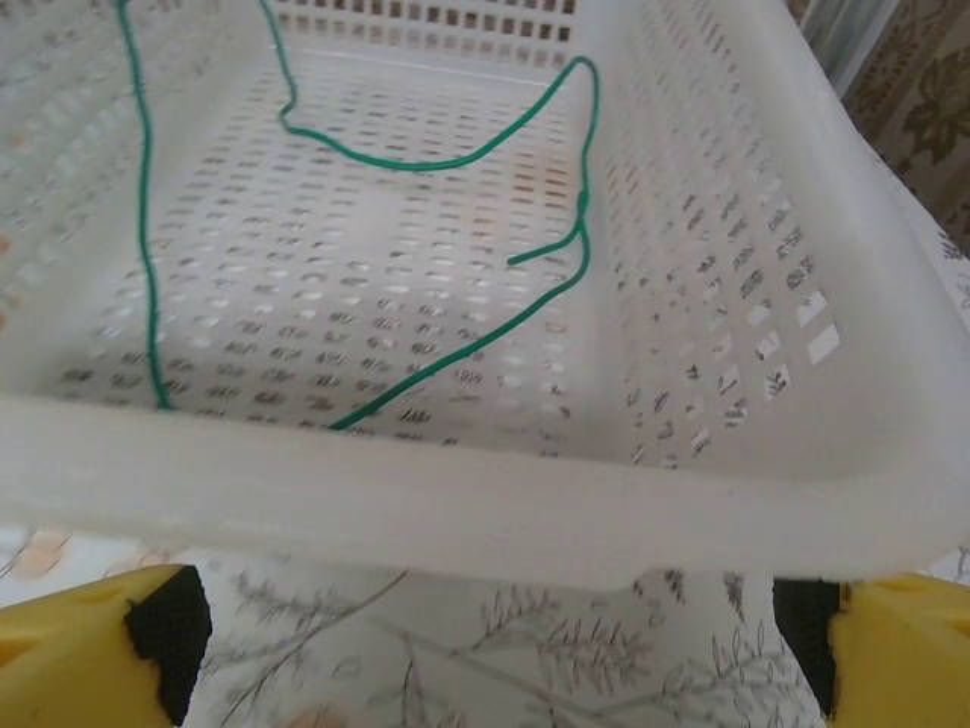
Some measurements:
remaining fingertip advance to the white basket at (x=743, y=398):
2.0 in
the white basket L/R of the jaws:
right
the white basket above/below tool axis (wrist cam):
up 0.3 in
